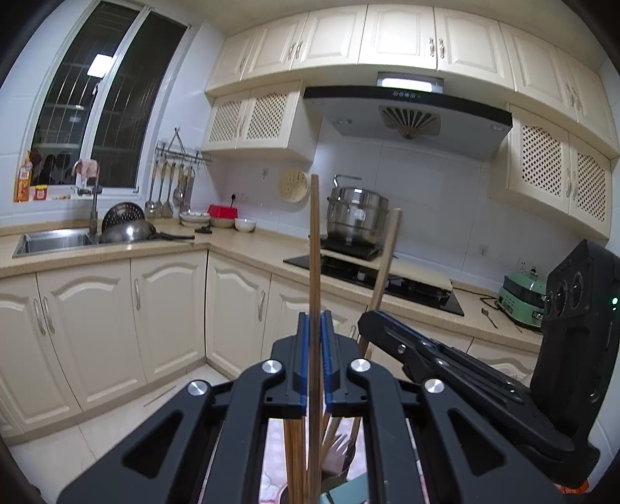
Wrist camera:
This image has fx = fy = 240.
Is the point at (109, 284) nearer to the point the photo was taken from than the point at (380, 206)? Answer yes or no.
Yes.
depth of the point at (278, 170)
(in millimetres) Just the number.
1556
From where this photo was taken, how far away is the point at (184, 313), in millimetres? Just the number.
1062
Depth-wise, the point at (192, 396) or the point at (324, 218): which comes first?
point at (192, 396)
